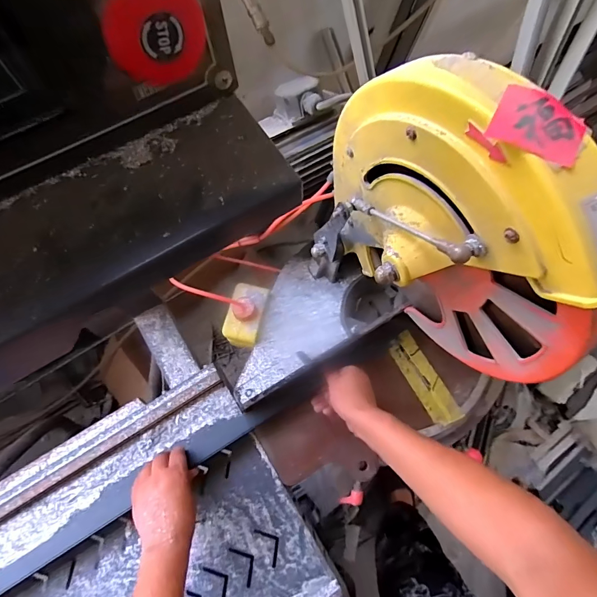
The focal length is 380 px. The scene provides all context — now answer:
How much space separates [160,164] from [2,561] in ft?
2.206

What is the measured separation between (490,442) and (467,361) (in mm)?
1033

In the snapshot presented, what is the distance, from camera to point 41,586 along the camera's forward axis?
1.819 ft

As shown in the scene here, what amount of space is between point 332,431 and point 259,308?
0.780ft

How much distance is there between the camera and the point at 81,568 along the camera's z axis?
559 millimetres

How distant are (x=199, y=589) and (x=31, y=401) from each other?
104.9 centimetres

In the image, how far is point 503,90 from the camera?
0.779 ft

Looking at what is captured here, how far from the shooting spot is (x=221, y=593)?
55.4 cm

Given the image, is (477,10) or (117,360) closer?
(477,10)

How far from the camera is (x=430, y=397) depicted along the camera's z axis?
63.5 centimetres

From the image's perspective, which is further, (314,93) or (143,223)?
(314,93)

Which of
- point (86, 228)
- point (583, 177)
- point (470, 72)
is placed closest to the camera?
point (86, 228)

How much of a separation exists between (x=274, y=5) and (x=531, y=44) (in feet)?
1.421

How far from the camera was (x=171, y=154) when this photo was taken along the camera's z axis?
0.195 metres

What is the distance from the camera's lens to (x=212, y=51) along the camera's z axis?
0.182 metres

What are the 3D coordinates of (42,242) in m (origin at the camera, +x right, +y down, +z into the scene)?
(-0.122, -0.027, 0.179)

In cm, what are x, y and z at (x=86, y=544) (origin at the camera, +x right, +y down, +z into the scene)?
(-31.2, 36.0, 56.7)

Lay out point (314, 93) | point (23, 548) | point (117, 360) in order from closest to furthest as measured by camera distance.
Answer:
point (314, 93), point (23, 548), point (117, 360)

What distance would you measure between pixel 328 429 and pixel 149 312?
37.7cm

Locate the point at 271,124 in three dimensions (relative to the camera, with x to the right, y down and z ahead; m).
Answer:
(-0.041, -0.261, 0.554)

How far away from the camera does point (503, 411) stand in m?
0.647

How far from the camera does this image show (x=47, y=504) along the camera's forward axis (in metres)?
0.575

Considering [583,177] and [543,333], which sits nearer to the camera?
[583,177]
